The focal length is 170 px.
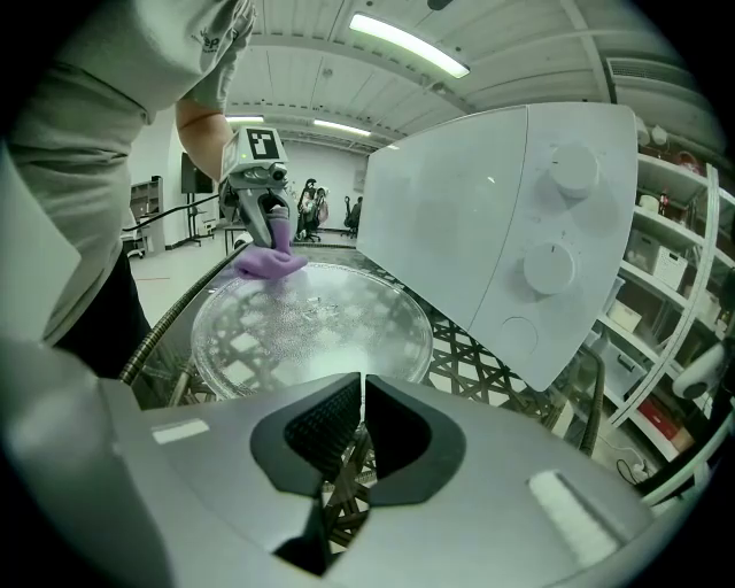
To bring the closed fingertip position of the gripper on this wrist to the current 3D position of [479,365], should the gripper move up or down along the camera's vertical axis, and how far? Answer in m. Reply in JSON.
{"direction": "down", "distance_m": 0.032}

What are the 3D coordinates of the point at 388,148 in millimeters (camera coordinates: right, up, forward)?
(46, 279, 282)

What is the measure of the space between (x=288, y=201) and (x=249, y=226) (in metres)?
0.086

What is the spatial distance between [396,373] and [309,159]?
5.696 m

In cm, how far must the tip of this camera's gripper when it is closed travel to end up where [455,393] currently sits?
10.1

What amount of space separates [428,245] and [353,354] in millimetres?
167

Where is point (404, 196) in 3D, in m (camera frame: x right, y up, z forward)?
(0.064, 0.153, 0.257)

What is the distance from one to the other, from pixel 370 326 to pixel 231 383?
0.493ft

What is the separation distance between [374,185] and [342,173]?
5.262m

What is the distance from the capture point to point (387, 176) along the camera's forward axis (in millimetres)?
297

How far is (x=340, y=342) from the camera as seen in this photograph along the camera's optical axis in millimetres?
175

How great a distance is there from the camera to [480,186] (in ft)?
0.457

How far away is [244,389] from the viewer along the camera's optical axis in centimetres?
10.4

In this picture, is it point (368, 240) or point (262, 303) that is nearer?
point (262, 303)

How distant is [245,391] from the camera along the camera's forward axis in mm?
104

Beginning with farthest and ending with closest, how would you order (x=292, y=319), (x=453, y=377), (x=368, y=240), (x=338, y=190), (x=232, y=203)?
1. (x=338, y=190)
2. (x=368, y=240)
3. (x=232, y=203)
4. (x=292, y=319)
5. (x=453, y=377)

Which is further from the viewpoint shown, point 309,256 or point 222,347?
point 309,256

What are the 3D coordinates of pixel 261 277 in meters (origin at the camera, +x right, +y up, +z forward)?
(-0.148, 0.020, 0.224)

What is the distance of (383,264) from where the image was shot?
13.16 inches

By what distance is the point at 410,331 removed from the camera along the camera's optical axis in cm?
20.1

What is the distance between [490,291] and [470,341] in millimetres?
97

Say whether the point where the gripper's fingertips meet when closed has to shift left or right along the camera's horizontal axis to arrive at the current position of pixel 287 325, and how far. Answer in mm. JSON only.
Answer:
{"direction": "left", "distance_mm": 79}

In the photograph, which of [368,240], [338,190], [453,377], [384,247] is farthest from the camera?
[338,190]

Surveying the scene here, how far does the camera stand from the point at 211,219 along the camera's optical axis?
11.125 ft

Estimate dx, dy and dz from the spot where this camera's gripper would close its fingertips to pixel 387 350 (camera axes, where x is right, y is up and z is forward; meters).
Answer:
(0.030, -0.009, 0.068)

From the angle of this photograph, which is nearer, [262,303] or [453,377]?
[453,377]

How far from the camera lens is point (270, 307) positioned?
19.7 cm
